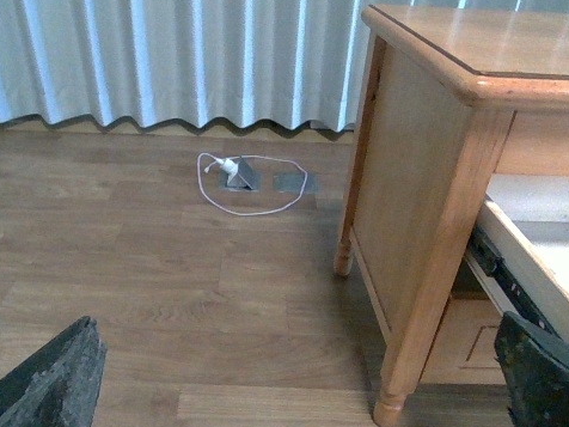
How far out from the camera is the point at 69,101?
1569 millimetres

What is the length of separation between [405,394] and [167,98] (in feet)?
4.20

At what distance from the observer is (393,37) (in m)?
0.60

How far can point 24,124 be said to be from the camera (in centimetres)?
159.0

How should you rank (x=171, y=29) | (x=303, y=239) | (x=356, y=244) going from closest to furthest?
1. (x=356, y=244)
2. (x=303, y=239)
3. (x=171, y=29)

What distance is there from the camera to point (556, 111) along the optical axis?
1.401ft

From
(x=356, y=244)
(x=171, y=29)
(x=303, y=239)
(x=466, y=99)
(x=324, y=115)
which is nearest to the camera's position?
(x=466, y=99)

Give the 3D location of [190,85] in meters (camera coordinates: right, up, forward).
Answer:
(-0.308, 0.417, 1.563)

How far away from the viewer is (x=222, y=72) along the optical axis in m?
1.58

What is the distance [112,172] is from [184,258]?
18.70 inches

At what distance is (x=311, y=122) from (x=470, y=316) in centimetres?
126.3

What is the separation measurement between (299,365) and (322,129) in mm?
1097

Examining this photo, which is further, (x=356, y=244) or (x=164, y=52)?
(x=164, y=52)

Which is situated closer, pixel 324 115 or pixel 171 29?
pixel 171 29

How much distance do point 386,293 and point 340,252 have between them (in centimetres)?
30.4

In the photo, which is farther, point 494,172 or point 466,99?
point 494,172

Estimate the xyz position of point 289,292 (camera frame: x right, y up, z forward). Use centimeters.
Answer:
(1.0, -15.8, 95.1)

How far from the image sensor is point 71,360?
0.08 m

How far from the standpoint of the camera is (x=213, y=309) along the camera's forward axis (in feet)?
2.92

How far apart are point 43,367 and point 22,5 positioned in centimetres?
161.7

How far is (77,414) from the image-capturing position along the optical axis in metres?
0.08

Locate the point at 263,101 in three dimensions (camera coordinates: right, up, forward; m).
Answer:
(-0.074, 0.381, 1.648)

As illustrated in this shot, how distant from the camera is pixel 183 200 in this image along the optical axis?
123.9 cm
